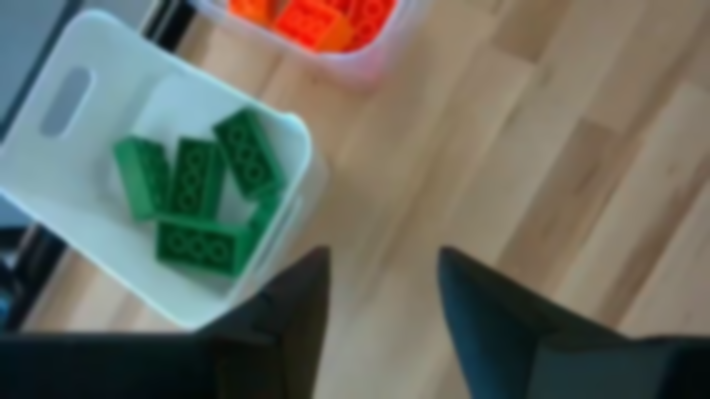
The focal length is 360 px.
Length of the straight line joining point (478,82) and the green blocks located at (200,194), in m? Approximately 0.228 m.
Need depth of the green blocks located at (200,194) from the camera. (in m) Approximately 0.277 m.
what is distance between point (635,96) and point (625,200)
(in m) Approximately 0.072 m.
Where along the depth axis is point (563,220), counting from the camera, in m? Approximately 0.248 m.
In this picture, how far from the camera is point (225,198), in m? Approximately 0.291 m.
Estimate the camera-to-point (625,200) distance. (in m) Approximately 0.242 m.
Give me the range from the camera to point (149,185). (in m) Approximately 0.280 m.
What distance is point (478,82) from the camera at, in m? Approximately 0.266 m.
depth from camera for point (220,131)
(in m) Approximately 0.277 m.
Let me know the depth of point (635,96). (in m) Approximately 0.246 m.
